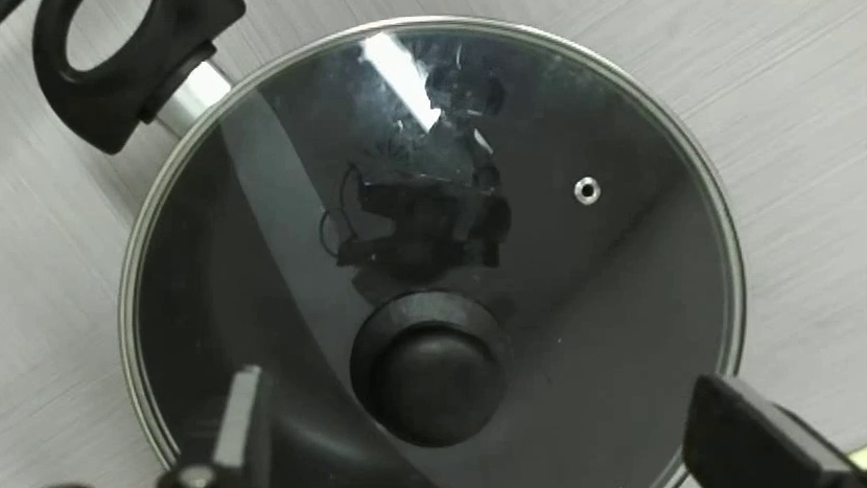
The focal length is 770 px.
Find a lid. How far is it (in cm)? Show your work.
Pixel: (435, 237)
Endpoints: (159, 180), (712, 370)
Apparent span = √((712 - 159)² + (370 - 180)²) = 585 px
True span ≈ 23.3 cm
Distance from the camera = focal length · true span / apparent span = 770 · 23.3 / 585 = 30.7 cm
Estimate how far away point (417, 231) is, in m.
0.293
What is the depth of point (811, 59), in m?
0.375
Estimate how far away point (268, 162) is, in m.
0.303
